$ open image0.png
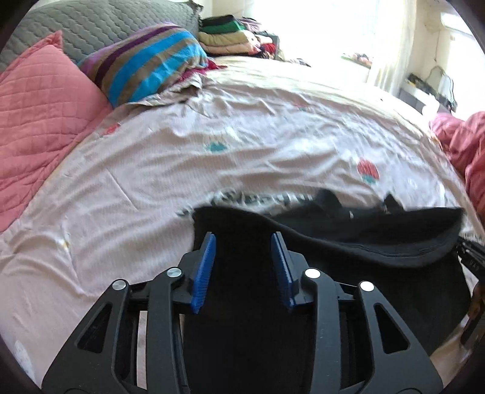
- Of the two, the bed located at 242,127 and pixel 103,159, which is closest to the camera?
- Pixel 103,159
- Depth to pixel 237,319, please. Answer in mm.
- Approx. 122 millimetres
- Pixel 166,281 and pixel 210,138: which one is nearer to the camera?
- Pixel 166,281
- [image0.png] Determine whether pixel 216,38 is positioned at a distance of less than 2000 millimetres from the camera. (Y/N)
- Y
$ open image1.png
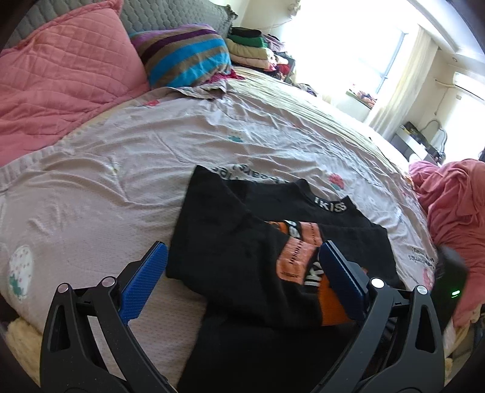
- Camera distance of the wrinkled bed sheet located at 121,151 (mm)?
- Approx. 291 millimetres
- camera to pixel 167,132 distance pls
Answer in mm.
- Approx. 374 millimetres
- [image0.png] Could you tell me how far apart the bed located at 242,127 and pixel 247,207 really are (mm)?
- Approx. 195 millimetres
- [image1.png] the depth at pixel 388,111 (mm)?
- Approx. 2004 millimetres
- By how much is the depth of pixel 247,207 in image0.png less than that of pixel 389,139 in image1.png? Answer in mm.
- 2066 millimetres
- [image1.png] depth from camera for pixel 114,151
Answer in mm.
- Approx. 284 millimetres
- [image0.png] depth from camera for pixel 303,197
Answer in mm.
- Approx. 242 millimetres
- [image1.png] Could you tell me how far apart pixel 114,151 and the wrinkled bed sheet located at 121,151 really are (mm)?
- Approx. 14 millimetres
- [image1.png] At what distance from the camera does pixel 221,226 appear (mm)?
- Approx. 215 millimetres
